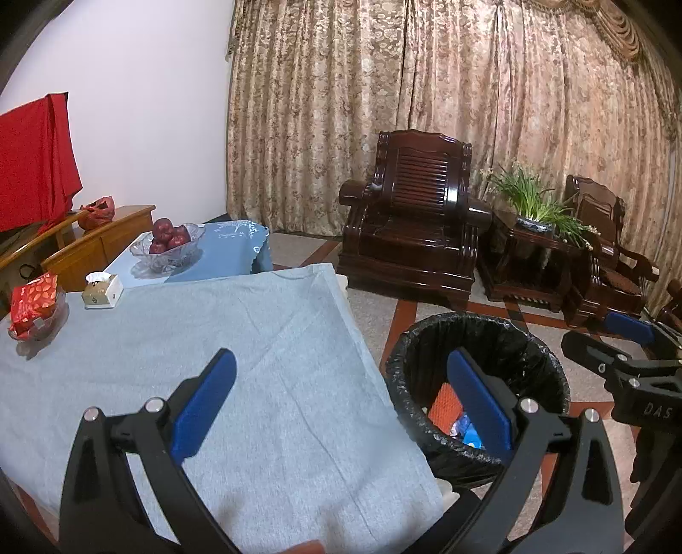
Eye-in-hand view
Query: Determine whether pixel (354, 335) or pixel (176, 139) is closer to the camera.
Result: Going with pixel (354, 335).
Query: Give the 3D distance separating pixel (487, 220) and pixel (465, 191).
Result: Just about 0.60 metres.
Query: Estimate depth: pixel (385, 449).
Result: The camera is 0.28 metres from pixel (385, 449).
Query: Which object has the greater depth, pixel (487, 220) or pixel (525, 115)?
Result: pixel (525, 115)
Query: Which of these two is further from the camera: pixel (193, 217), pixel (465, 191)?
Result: The farther one is pixel (193, 217).
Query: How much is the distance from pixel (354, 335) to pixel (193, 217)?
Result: About 2.29 metres.
